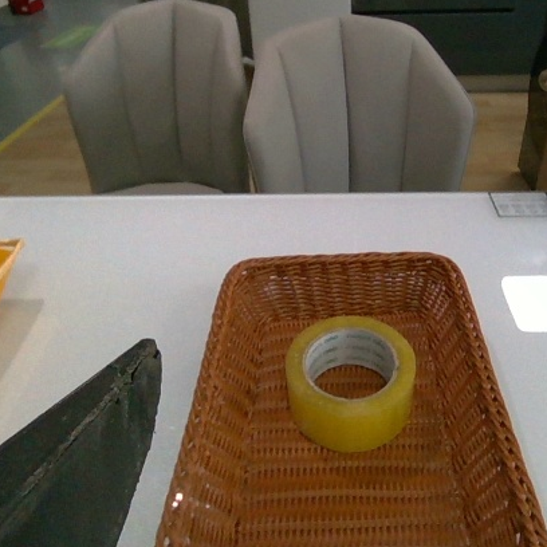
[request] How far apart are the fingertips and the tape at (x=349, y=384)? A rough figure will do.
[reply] 42 cm
